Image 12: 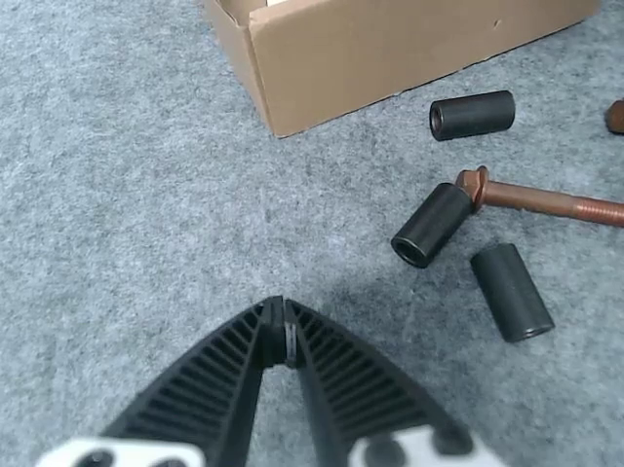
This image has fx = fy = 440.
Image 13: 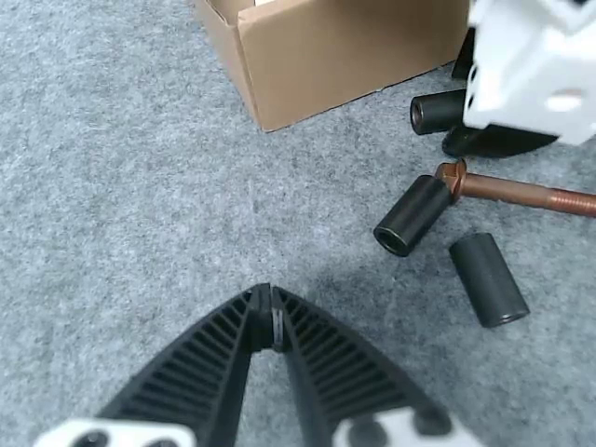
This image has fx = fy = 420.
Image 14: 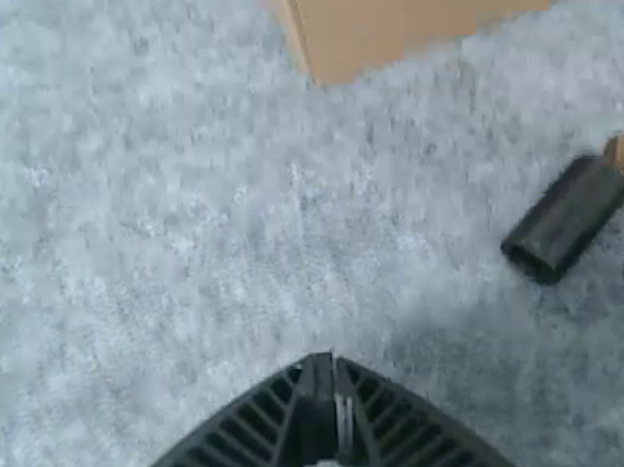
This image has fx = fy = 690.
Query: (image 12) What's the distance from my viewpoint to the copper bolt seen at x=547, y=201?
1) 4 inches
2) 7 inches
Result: 2
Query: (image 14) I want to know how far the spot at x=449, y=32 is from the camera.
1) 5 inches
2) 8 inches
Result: 2
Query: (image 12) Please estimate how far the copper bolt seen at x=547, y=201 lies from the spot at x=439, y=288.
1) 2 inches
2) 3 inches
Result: 1
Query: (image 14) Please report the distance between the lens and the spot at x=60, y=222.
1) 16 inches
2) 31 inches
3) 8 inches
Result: 3
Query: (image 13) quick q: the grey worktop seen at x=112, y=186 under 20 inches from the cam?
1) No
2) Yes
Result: 2
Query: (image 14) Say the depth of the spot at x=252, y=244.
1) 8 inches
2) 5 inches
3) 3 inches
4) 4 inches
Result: 1
